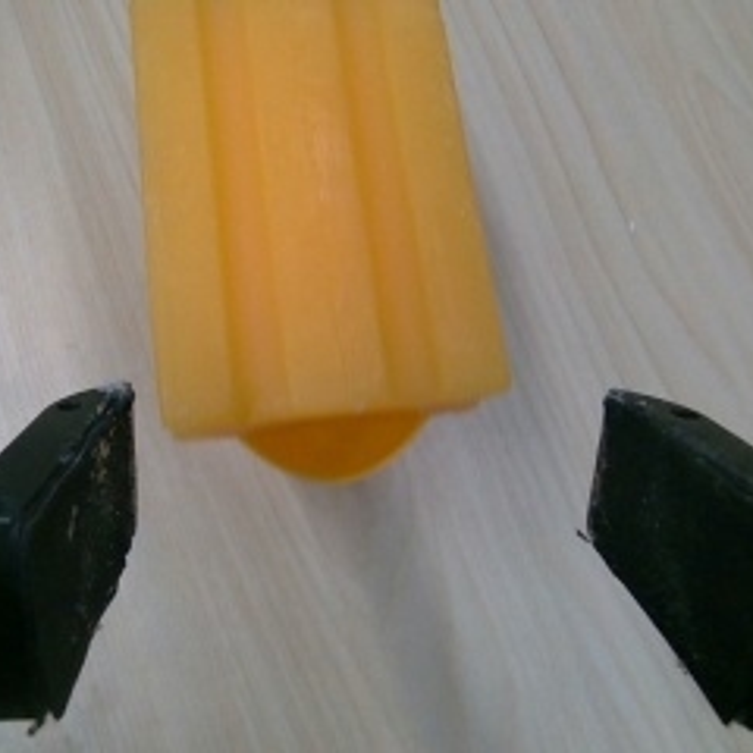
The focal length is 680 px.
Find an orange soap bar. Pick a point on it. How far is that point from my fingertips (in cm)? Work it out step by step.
Where the fingertips would meet: at (350, 415), depth: about 11.2 cm
Orange soap bar: at (327, 321), depth: about 13.7 cm
Forward = object depth - fingertip depth = 13.7 - 11.2 = 2.5 cm
Right of the fingertips: about -0.3 cm
Down from the fingertips: about -1.7 cm
Distance = sqrt(forward^2 + right^2 + down^2) = sqrt(2.5^2 + (-0.3)^2 + (-1.7)^2) = 3.0 cm
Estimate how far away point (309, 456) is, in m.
0.160
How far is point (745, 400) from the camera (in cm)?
23.2
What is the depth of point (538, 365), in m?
0.230
